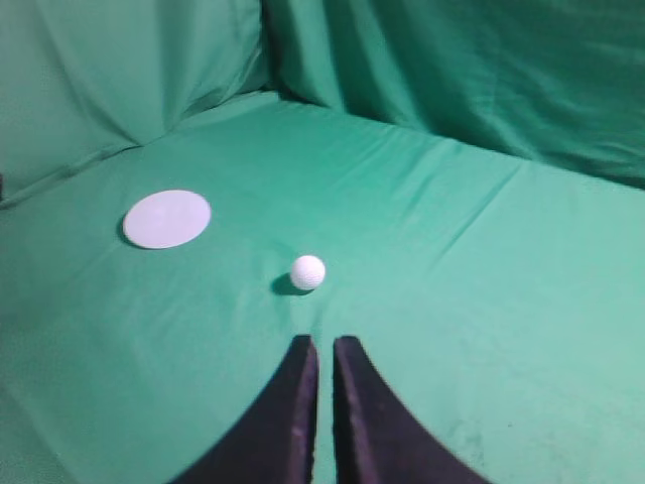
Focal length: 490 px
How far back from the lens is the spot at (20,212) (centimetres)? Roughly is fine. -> 78 centimetres
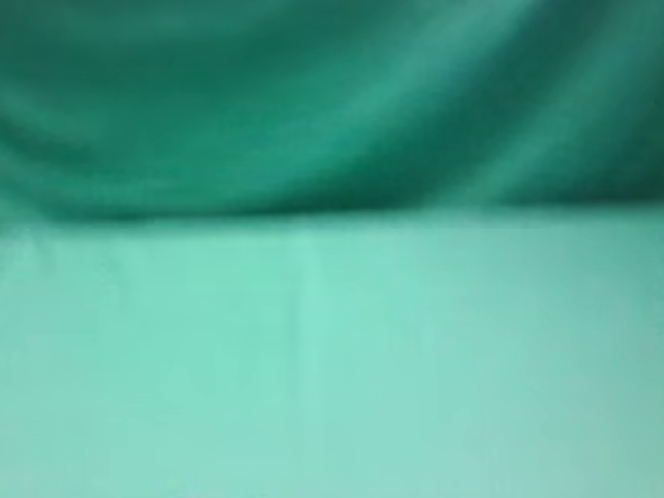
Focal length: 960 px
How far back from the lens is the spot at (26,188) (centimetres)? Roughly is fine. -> 79 centimetres
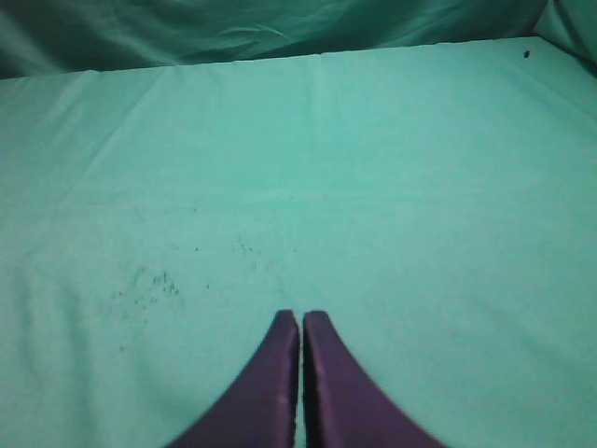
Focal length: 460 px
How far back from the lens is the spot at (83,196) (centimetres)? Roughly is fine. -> 44 centimetres
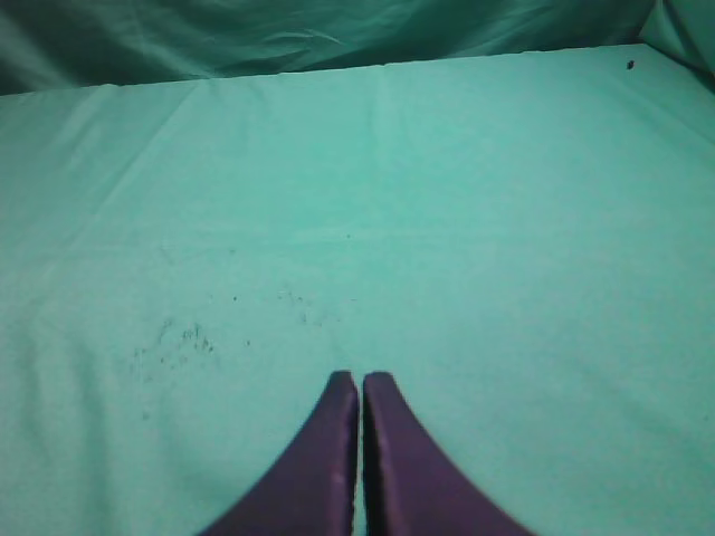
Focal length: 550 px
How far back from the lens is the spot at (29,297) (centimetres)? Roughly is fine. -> 38 centimetres
